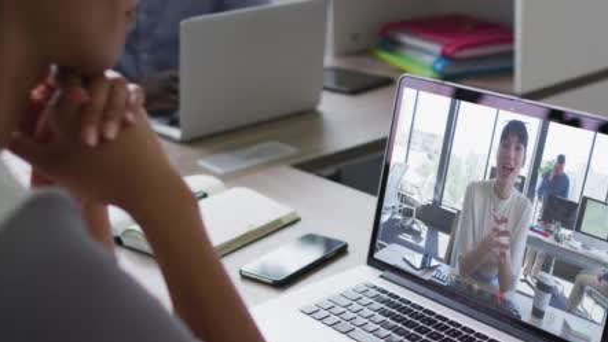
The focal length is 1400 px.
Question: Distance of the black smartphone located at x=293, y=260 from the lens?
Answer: 1.67 meters

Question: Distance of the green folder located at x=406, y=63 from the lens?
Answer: 2.58 meters

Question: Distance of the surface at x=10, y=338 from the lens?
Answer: 0.99 meters

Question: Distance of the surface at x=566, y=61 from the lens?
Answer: 2.46 meters

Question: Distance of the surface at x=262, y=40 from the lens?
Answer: 2.13 meters

